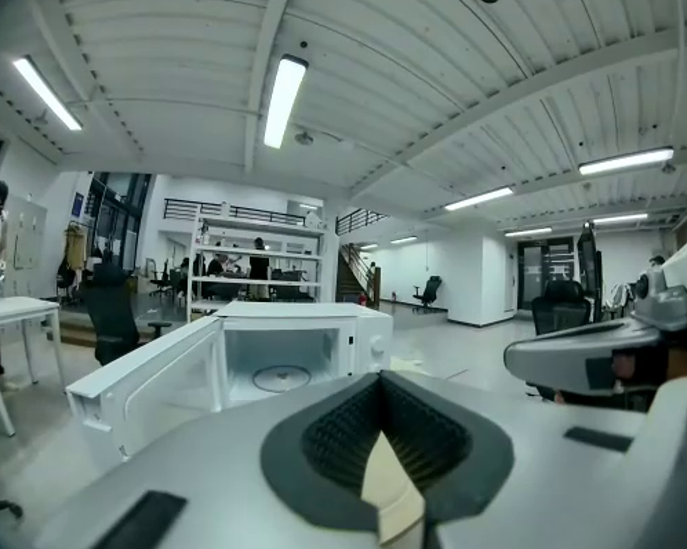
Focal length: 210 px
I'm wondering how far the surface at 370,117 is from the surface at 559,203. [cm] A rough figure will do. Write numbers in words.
four hundred seventeen centimetres

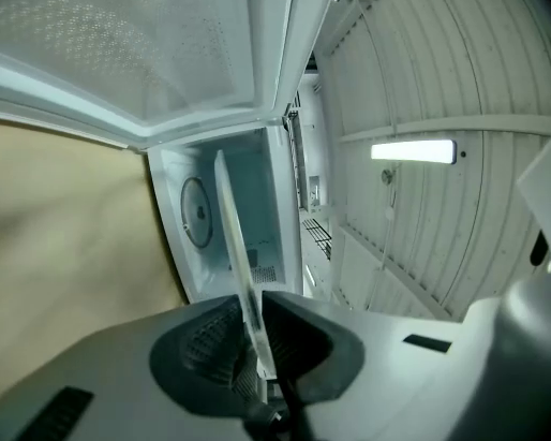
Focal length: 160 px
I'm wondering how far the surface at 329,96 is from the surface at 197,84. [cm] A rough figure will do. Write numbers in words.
three hundred seventy-five centimetres

